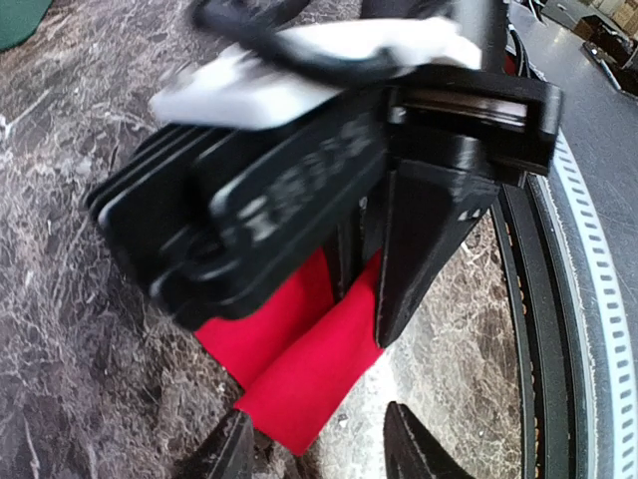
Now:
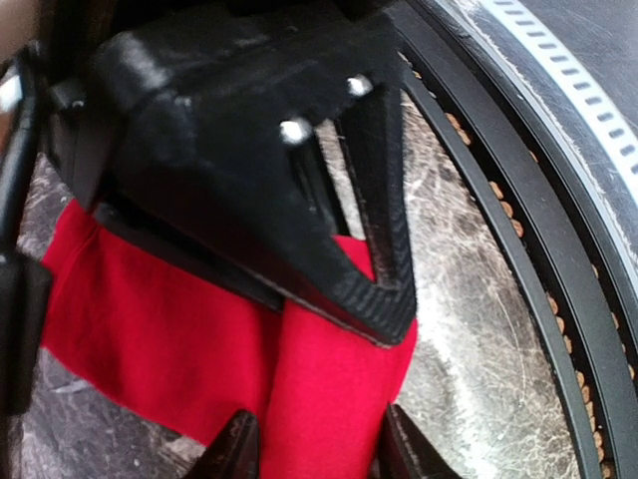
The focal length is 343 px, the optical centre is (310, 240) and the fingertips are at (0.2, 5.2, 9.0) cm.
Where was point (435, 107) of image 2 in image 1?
[500, 215]
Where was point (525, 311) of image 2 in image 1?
[515, 359]
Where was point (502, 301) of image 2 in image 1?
[504, 347]
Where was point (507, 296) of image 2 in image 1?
[507, 345]
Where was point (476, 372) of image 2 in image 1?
[478, 383]
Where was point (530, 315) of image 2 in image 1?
[517, 363]
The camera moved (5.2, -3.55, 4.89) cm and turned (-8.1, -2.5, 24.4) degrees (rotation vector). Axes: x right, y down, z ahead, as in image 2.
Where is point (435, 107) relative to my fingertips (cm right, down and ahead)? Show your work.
Match in image 1: (500, 215)
Lens distortion: too large to triangulate
Depth by eye: about 13.4 cm
Right of the camera: about 5.4 cm
Down from the camera: about -5.8 cm
From the fingertips = (right, down, depth) - fingertips = (5.4, -5.8, 13.4) - (0.2, 5.2, 9.0) = (5.2, -11.0, 4.4) cm
Is that point where the fingertips would close? no
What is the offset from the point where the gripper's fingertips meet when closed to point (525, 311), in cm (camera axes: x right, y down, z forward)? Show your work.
Match in image 1: (515, 359)
Lens distortion: large, but it has little effect on this depth
With the camera's turn undone = (515, 359) rotated by (8.1, 2.5, -24.4) degrees = (552, 213)
Disparity in y = 213 - 311 = -98 px
Pixels from centre = 213 - 240 = -27 px
Depth = (focal length * move down - pixels from centre * move ahead) / disparity = (343 * (-3.55) - (-27) * 4.89) / (-98) = (-1217.65 - (-132.03)) / (-98) = -1085.62 / (-98) = 11.1 cm
Right of the camera: about 8.2 cm
Down from the camera: about 2.7 cm
From the fingertips = (right, down, depth) - fingertips = (8.2, 2.7, 11.1) - (0.2, 5.2, 9.0) = (8.0, -2.5, 2.1) cm
Is that point where the fingertips would close? no
